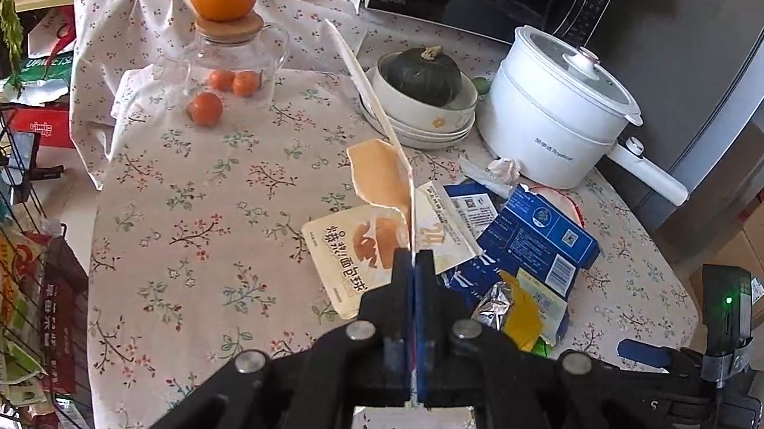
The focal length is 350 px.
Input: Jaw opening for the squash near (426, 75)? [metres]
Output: 0.096 m
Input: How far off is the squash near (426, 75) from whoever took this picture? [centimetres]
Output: 44.7 cm
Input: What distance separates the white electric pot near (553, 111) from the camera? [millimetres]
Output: 445 mm
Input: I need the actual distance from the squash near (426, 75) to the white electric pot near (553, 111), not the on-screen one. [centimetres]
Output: 17.8 cm
